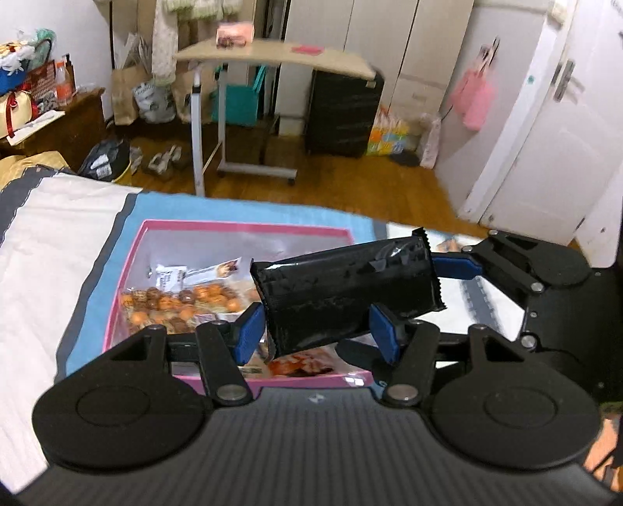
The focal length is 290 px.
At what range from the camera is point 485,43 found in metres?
1.118

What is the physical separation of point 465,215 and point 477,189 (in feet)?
0.577

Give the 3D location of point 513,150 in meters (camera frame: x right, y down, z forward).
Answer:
(0.955, -0.434, 1.117)

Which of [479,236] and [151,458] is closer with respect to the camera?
[151,458]

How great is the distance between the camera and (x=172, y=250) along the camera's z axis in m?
0.385

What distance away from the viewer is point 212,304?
12.23 inches

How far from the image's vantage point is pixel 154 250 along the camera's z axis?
378mm

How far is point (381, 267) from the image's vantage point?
18.1 centimetres

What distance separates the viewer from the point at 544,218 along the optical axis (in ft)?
4.376

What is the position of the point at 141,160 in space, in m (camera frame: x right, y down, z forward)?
(-0.909, -0.415, 1.284)

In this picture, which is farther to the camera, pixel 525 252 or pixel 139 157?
pixel 139 157

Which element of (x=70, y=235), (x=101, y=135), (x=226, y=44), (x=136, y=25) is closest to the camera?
(x=70, y=235)

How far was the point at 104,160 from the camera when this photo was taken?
2.697ft

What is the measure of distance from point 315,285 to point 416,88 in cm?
179.6

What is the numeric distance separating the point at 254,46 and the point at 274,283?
3.162 ft

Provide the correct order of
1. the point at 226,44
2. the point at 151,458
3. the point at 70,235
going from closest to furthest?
the point at 151,458, the point at 70,235, the point at 226,44

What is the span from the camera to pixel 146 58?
116.0cm

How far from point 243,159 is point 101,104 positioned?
0.784 m

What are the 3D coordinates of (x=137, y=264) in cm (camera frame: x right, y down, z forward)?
(-22.8, 3.1, 32.2)

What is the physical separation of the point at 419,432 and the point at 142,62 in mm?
1768

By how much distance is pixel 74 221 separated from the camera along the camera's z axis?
0.454 meters

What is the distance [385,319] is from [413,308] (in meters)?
0.079
